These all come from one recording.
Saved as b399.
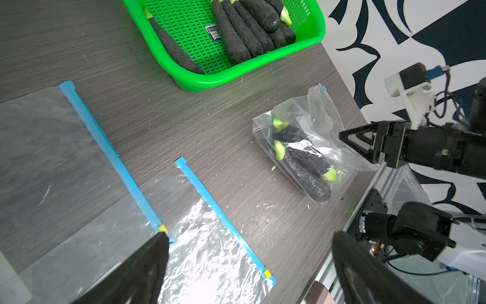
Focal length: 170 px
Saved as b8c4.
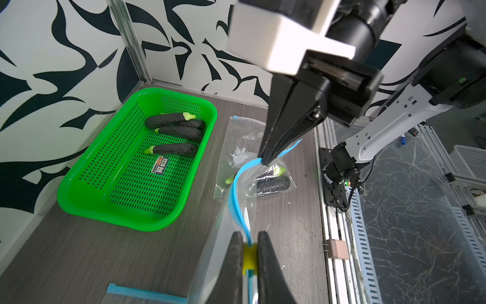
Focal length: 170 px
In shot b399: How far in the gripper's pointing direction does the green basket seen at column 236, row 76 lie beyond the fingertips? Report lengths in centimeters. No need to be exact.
21 cm
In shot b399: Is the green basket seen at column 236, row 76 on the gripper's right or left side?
Left
